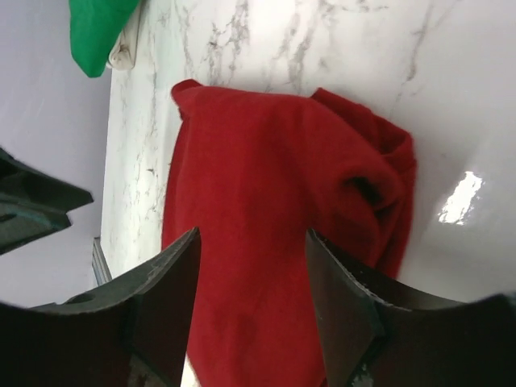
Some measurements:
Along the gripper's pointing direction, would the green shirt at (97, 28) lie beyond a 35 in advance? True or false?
False
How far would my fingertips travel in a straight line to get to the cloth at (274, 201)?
2 cm away.
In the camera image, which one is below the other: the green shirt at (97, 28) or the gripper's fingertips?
The gripper's fingertips appear below the green shirt at (97, 28) in the camera image.
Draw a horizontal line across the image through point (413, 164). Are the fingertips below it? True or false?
True.
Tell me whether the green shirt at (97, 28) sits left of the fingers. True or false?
True
